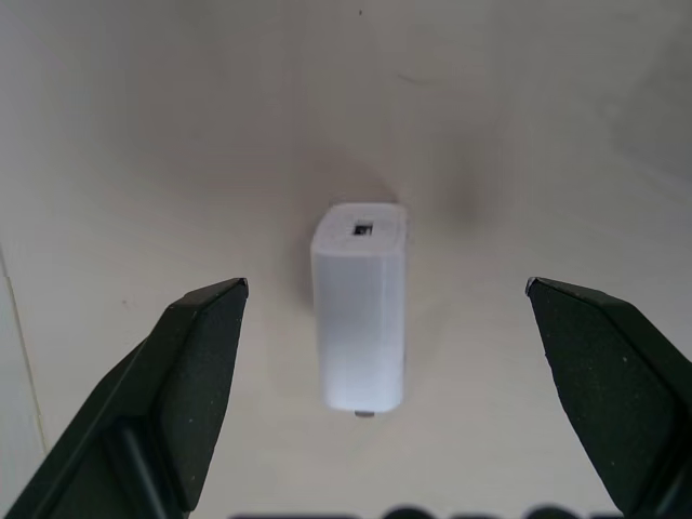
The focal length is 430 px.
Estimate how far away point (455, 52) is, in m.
0.11
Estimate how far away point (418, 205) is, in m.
0.13
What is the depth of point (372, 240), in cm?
10.8
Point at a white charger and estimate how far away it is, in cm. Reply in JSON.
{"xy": [360, 305], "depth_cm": 10.8}
